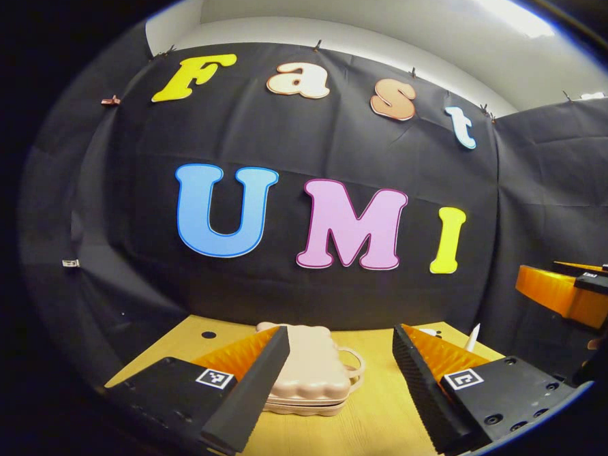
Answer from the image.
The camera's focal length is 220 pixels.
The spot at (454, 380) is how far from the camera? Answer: Approximately 5.4 centimetres.
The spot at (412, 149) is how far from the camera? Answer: Approximately 75.4 centimetres.
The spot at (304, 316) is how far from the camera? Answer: Approximately 73.3 centimetres.
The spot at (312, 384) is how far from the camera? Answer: Approximately 33.0 centimetres.
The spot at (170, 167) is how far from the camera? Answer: Approximately 65.9 centimetres.
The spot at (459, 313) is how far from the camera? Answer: Approximately 76.1 centimetres.
